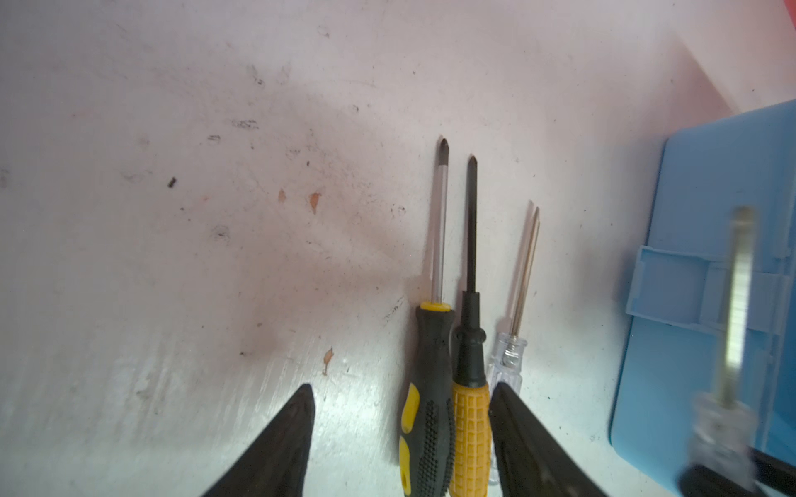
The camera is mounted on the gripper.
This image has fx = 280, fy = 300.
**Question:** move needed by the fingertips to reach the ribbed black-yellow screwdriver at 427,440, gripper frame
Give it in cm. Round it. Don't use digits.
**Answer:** One centimetre to the right, four centimetres down, one centimetre forward.

